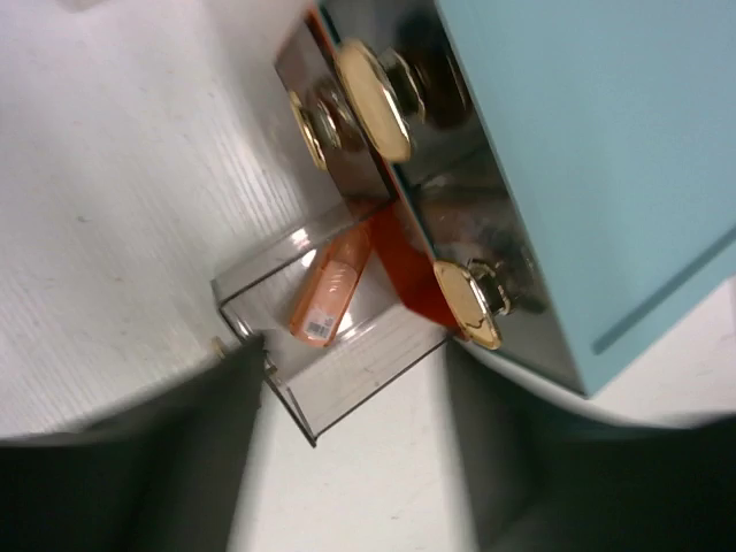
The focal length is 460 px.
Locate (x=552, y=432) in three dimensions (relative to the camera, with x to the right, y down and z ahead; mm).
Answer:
(26, 22, 65)

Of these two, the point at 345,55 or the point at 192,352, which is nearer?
the point at 345,55

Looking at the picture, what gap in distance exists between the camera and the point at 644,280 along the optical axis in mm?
161

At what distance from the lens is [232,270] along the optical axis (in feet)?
0.81

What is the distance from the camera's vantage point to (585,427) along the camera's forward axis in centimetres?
6.8

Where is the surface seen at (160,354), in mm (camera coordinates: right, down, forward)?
(-111, 40, 239)

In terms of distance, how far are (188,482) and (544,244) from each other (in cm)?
11.5

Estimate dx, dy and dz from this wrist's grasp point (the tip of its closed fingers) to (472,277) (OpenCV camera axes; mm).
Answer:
(42, -20, 14)

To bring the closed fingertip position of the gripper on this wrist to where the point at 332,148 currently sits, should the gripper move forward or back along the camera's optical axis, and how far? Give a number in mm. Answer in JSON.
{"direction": "forward", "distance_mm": 72}

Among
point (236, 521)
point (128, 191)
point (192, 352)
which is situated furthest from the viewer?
point (192, 352)

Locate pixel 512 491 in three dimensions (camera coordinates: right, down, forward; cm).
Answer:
(2.0, 3.0, 6.3)

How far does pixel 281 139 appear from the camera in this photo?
246 mm

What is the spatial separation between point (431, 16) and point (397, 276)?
17.6 cm

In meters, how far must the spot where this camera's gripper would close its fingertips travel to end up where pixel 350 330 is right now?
0.13

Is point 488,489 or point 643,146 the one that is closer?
point 488,489

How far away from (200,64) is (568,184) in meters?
0.19

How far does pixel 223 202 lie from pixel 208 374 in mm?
156

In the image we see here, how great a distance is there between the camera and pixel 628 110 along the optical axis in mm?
146

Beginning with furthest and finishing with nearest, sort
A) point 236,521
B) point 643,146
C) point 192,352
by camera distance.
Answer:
point 192,352
point 643,146
point 236,521

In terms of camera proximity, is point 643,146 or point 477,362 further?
point 643,146

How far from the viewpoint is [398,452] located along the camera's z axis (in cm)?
30.7

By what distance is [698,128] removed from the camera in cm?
16.0

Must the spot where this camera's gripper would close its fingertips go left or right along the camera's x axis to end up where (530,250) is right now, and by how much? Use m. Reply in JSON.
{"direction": "right", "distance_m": 0.055}

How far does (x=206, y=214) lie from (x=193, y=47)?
8.2 cm

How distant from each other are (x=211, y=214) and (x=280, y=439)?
13.8 cm

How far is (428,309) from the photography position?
0.26 meters

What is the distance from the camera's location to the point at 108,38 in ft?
0.69
